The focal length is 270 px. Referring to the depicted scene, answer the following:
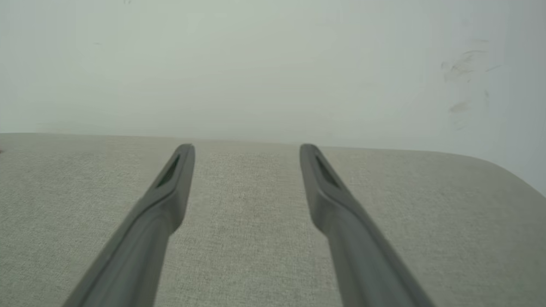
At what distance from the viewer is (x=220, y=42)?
1.890 feet

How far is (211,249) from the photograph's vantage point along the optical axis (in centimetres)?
25.7

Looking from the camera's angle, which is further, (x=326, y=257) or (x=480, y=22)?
(x=480, y=22)

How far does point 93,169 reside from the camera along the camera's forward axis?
14.43 inches

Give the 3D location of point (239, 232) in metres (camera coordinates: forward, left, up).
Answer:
(0.276, 0.035, -0.081)

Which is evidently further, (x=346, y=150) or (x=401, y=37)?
(x=401, y=37)

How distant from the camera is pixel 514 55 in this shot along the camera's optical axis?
0.56 meters

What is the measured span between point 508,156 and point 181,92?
80.3cm

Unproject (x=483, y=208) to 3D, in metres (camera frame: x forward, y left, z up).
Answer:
(0.342, -0.251, -0.065)

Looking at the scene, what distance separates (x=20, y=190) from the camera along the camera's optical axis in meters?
0.32

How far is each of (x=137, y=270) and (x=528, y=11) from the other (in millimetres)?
766

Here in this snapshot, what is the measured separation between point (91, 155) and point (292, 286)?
0.37m

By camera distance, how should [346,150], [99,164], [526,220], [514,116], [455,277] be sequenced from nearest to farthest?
1. [455,277]
2. [526,220]
3. [99,164]
4. [346,150]
5. [514,116]

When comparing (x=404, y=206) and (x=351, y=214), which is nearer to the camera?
(x=351, y=214)

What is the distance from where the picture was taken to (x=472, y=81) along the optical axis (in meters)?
0.59

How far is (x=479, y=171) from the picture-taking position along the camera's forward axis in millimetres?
432

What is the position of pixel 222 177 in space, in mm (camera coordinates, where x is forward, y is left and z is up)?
(364, 69, -32)

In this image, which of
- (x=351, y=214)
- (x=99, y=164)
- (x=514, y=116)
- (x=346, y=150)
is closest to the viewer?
(x=351, y=214)

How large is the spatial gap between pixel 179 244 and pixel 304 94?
0.46 m

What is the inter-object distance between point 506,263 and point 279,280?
0.711 ft

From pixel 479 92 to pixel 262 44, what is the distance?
19.01 inches

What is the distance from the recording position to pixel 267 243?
268mm

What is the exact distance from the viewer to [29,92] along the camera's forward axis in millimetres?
658
